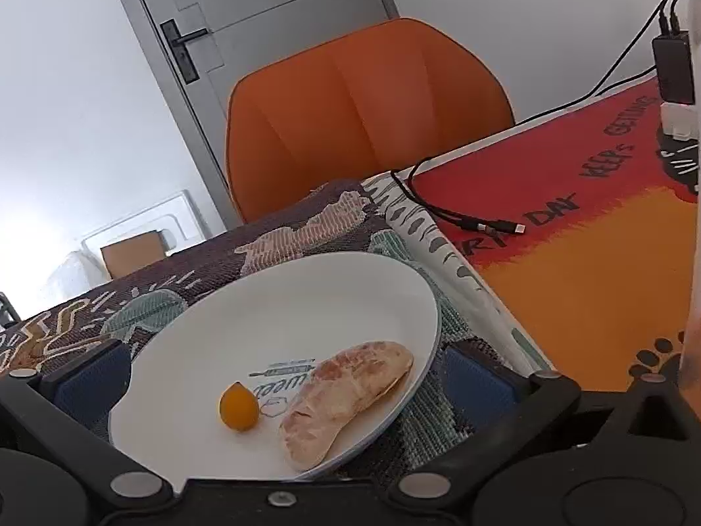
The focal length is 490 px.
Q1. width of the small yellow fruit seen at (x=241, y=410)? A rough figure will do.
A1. I'd say 26 millimetres.

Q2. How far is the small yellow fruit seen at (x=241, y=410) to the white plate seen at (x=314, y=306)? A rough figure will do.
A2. Roughly 97 millimetres.

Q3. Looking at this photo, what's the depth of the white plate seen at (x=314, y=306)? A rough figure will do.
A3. Approximately 339 millimetres.

